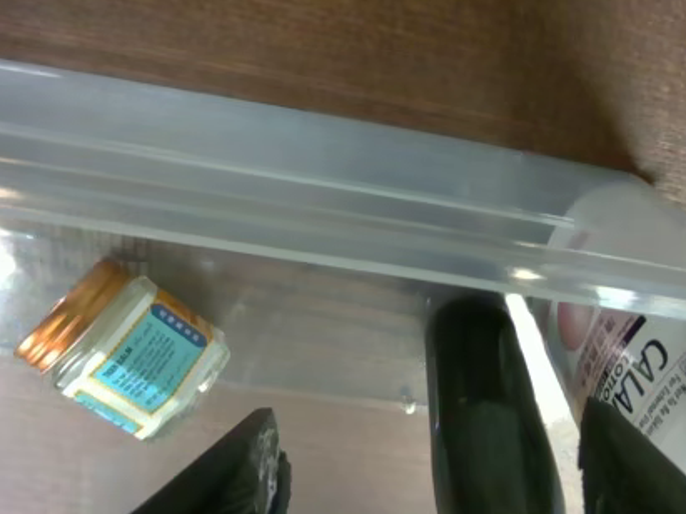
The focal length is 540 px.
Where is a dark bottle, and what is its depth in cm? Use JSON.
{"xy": [501, 506], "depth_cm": 13.1}
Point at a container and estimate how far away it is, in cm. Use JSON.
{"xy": [311, 219], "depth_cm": 18.2}
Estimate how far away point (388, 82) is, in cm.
16.5
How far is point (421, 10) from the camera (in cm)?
15.7
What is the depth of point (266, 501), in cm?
8.6
